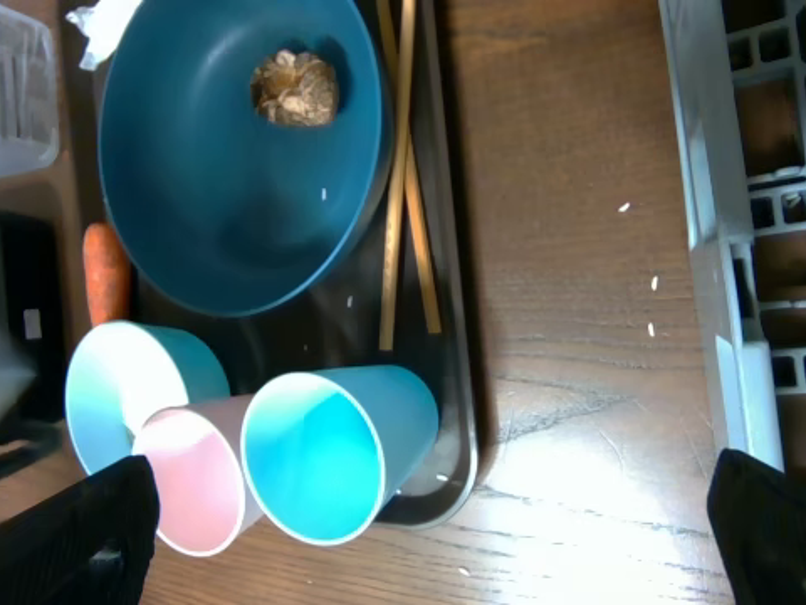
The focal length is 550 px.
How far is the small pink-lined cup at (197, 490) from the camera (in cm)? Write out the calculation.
True size ≈ 7.5 cm
Opposite edges: (190, 406), (203, 555)
Apparent size = √((203 − 190)² + (555 − 406)²) = 150 px
Distance from the camera = focal length × true size / apparent size = 550 × 7.5 / 150 = 27.5 cm
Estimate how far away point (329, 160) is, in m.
0.32
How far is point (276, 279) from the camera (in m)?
0.32
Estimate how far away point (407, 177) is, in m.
0.30
